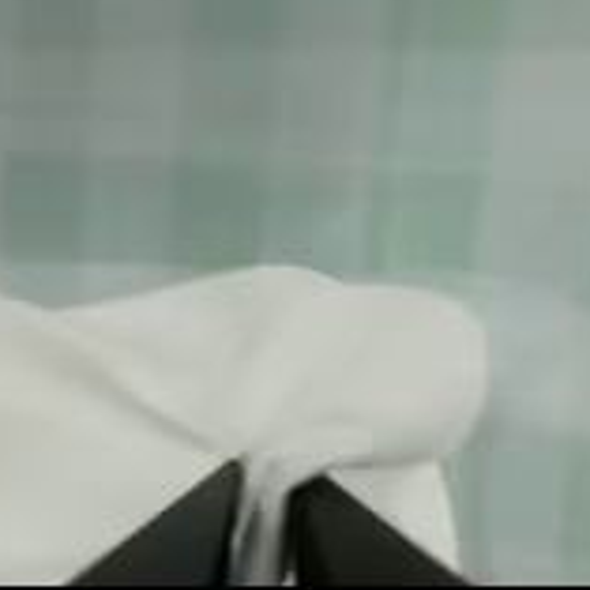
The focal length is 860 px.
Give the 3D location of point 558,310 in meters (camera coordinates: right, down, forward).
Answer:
(0.090, 0.005, 0.300)

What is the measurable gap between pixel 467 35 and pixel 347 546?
0.216m

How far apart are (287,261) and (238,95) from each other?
67 millimetres

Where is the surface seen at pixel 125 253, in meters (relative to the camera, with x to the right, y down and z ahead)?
(-0.070, -0.017, 0.355)

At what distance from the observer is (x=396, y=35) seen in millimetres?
316

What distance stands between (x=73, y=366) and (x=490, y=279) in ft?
0.497

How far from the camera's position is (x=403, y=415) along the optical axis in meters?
0.286

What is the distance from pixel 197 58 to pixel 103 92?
0.144ft

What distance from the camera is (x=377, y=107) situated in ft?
1.044

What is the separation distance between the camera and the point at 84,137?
0.359m

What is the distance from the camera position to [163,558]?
0.138 metres

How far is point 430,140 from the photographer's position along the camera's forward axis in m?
0.312

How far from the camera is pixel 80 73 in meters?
0.359

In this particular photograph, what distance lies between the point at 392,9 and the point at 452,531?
186 millimetres

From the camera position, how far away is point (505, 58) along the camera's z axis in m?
0.303

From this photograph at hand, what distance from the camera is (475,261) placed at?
30.9cm

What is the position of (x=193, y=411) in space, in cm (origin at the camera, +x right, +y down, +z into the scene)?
(-3.5, 4.0, 29.6)
